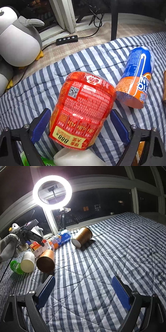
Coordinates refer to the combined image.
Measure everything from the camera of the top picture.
Prompt: I want the one farther from the camera, the blue-orange cup near <137, 79> or the red noodle cup near <83, 109>. Answer in a sentence.
Response: Between the blue-orange cup near <137, 79> and the red noodle cup near <83, 109>, the one lying at greater depth is the blue-orange cup.

Prompt: Is the spot at pixel <71, 101> located more distant from the camera compared to the striped bedspread near <29, 96>? Reply YES or NO.
Response: NO.

Prompt: Looking at this photo, what's the depth of the spot at pixel <123, 86>? Answer in a sentence.
Response: The distance from the camera to the spot at pixel <123, 86> is 12.0 cm.

Prompt: Is the spot at pixel <94, 112> more in the foreground than the spot at pixel <65, 63>? Reply YES or NO.
Response: YES.

Prompt: Quick one: depth of the spot at pixel <125, 82>? Answer in a sentence.
Response: The spot at pixel <125, 82> lies at roughly 12.1 cm from the camera.

